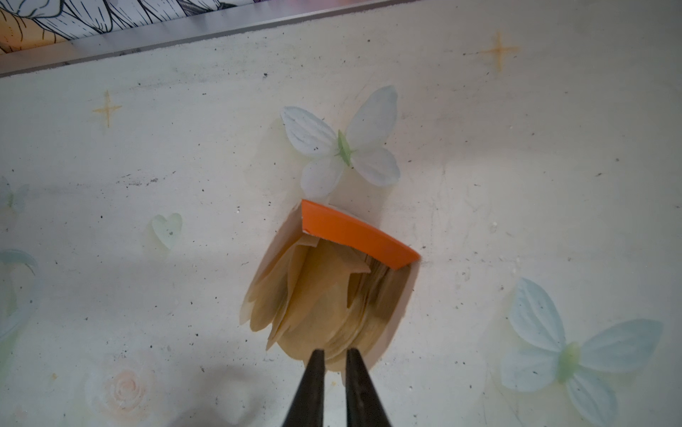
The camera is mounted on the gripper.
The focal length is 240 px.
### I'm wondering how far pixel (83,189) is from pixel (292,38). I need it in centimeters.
26.1 cm

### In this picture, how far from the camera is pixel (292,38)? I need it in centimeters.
22.4 cm

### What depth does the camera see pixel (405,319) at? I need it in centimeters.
20.5 cm

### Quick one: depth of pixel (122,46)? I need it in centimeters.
25.9 cm

